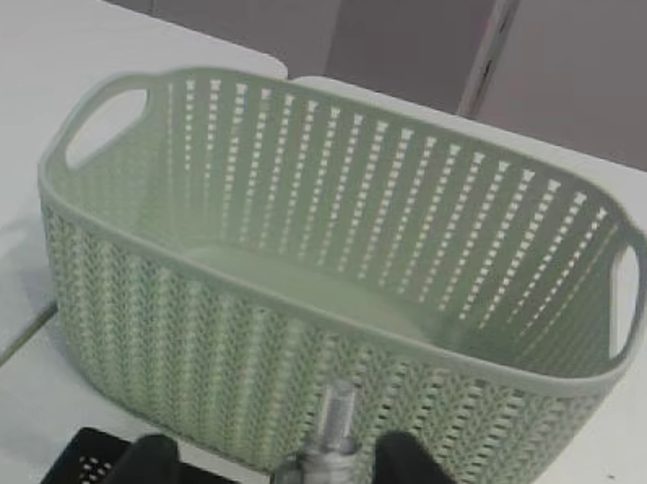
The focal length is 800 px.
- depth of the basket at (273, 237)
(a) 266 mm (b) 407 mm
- b
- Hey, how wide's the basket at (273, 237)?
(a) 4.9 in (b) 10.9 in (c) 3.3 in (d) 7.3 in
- d
